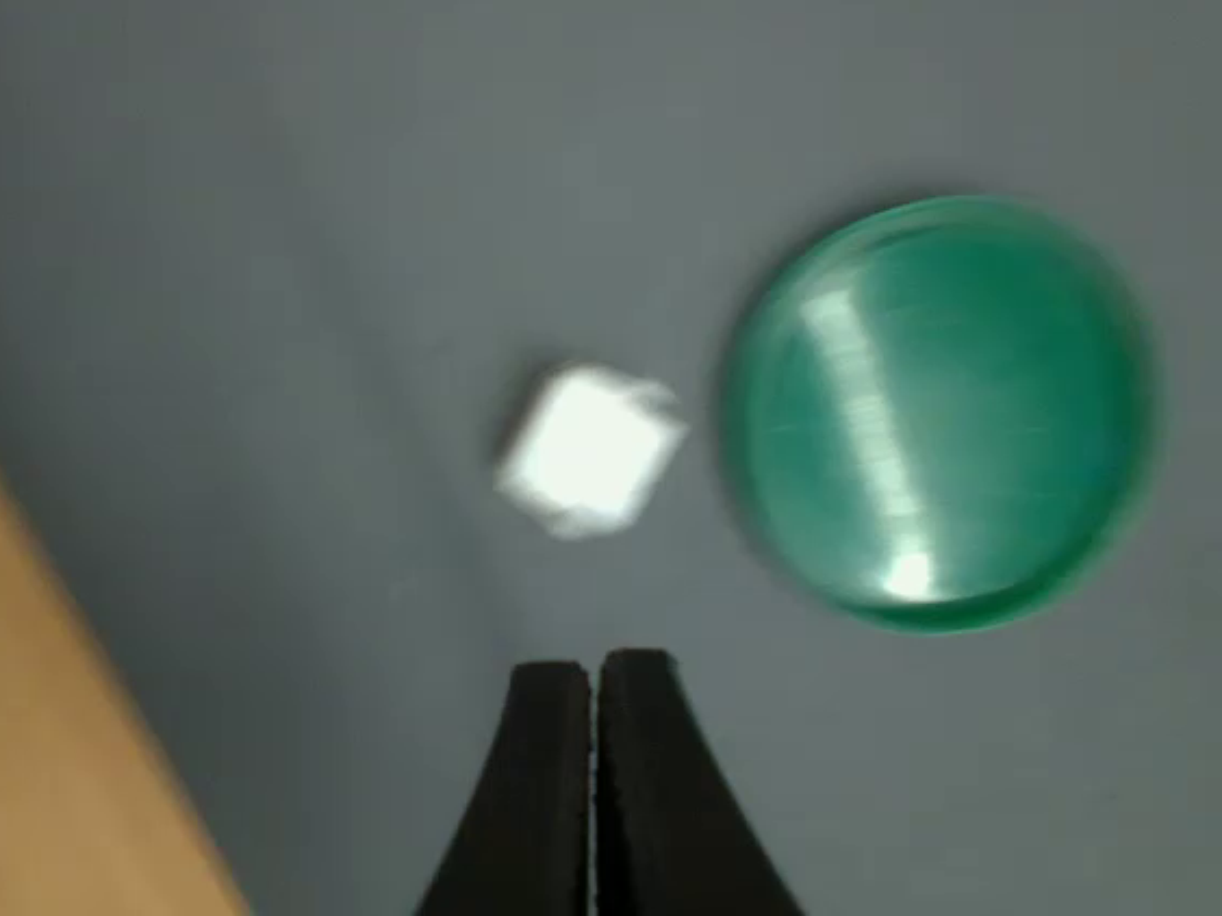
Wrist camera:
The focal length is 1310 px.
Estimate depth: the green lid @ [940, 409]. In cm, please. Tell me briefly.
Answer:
From where the picture was taken, the green lid @ [940, 409] is about 25.6 centimeters away.
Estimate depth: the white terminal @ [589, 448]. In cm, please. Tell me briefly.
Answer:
From where the picture was taken, the white terminal @ [589, 448] is about 24.0 centimeters away.
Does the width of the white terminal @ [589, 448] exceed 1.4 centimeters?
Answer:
yep
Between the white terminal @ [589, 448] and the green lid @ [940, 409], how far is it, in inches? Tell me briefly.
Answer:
The distance of the green lid @ [940, 409] from the white terminal @ [589, 448] is about 2.8 inches.
